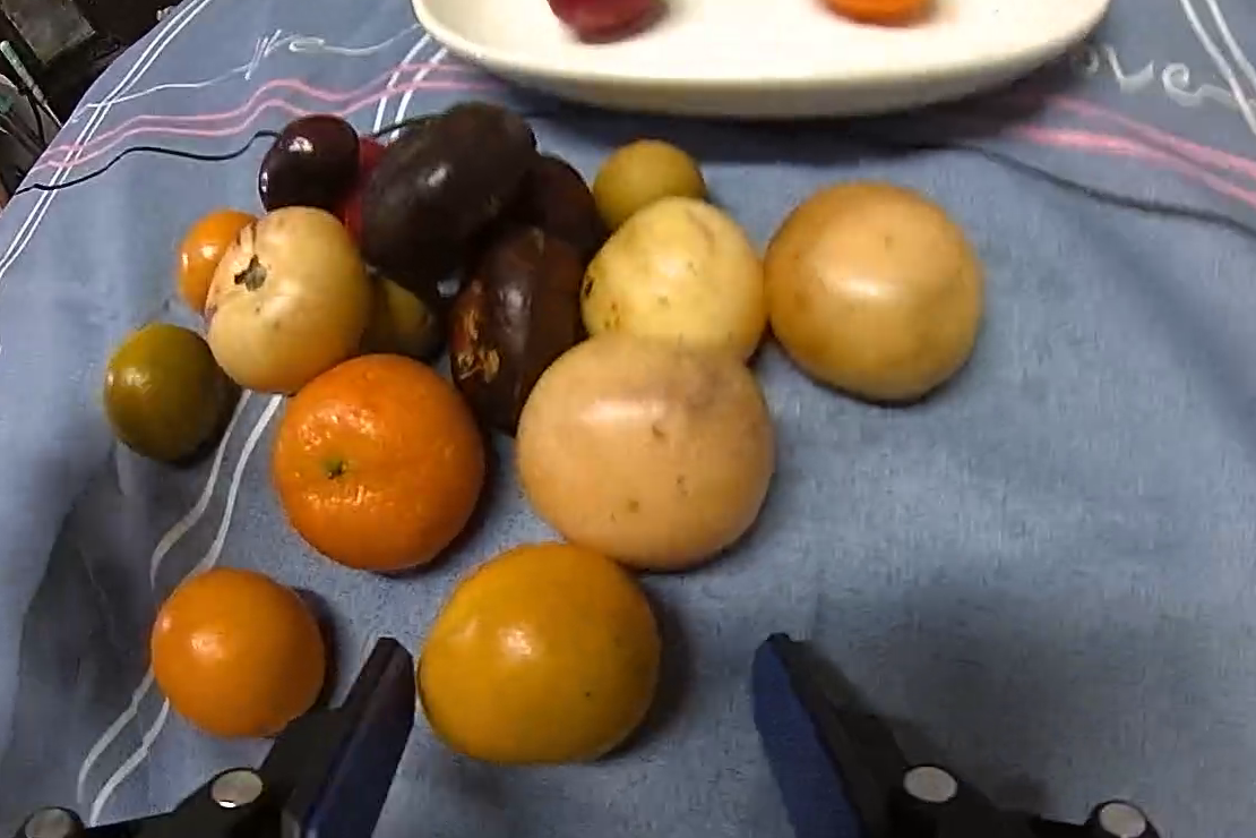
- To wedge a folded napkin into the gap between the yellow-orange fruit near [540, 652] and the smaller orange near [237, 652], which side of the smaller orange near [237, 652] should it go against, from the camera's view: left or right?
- right
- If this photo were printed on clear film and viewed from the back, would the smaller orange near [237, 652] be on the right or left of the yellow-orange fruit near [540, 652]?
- right
